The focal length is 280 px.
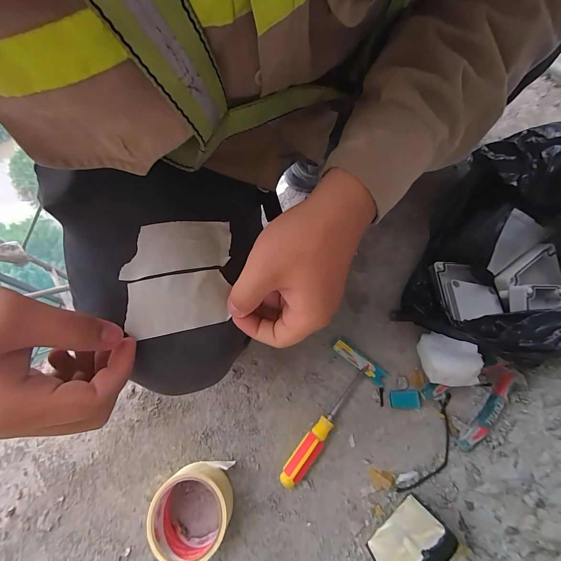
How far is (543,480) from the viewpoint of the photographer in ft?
0.966

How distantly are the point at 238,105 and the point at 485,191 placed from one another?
0.388 meters

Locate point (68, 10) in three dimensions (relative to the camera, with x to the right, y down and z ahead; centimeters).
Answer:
(-9.5, -12.1, 12.6)

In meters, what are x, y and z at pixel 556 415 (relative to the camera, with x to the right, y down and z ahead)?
(0.347, 0.169, 0.353)

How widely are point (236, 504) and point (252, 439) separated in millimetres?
77

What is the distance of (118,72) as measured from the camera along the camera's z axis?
14.9cm

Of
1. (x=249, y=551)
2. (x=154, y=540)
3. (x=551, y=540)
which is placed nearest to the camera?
(x=551, y=540)

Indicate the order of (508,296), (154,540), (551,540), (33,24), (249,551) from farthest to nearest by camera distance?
1. (508,296)
2. (249,551)
3. (154,540)
4. (551,540)
5. (33,24)

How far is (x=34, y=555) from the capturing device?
355mm

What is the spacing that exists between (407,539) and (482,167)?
1.568ft

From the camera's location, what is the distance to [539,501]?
0.901 ft

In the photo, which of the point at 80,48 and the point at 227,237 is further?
the point at 227,237

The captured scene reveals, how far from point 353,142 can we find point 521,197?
0.326 metres

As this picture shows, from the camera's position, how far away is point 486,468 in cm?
35.5

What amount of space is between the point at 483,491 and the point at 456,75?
0.423 meters

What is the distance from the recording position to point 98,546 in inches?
14.13

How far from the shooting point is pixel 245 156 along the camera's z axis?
0.275 metres

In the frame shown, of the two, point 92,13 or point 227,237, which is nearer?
point 92,13

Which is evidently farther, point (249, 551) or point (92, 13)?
point (249, 551)

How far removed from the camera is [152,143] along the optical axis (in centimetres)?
18.9

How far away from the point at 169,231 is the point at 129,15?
0.460 ft

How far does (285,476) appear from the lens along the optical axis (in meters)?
0.362

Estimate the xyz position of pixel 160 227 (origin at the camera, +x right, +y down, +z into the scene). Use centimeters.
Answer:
(-10.4, -4.6, 24.4)
